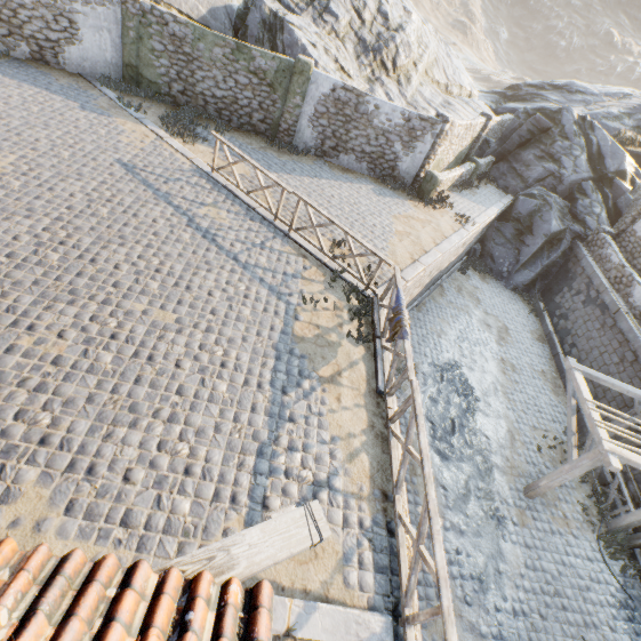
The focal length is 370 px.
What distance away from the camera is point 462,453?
11.6 meters

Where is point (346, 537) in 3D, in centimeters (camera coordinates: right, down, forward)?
(39, 322, 562)

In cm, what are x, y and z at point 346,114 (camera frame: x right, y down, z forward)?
(105, -830, 1435)

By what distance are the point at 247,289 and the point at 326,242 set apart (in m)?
3.54

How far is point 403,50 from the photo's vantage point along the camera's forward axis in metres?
19.7

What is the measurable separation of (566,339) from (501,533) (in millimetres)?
10395

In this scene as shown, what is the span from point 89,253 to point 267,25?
13.7m

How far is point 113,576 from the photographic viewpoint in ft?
6.95

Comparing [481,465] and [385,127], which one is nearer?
[481,465]

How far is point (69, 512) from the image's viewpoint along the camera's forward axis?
4716mm

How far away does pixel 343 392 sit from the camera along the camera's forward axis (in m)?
7.42

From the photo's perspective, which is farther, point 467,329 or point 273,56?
point 467,329

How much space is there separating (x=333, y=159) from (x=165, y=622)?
53.0ft

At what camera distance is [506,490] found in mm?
11151

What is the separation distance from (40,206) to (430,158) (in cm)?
1385

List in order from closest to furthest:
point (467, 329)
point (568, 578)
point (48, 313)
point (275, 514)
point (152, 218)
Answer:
point (275, 514), point (48, 313), point (152, 218), point (568, 578), point (467, 329)

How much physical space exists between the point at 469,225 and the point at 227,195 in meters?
10.1

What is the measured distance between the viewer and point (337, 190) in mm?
13902

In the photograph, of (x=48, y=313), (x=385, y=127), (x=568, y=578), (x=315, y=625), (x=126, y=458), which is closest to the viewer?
(x=315, y=625)

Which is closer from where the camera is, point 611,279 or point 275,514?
point 275,514

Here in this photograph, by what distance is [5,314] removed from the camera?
6.17 metres

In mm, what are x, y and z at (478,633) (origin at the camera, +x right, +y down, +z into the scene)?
(3445, 6832, 8381)

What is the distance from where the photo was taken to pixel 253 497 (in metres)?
5.55
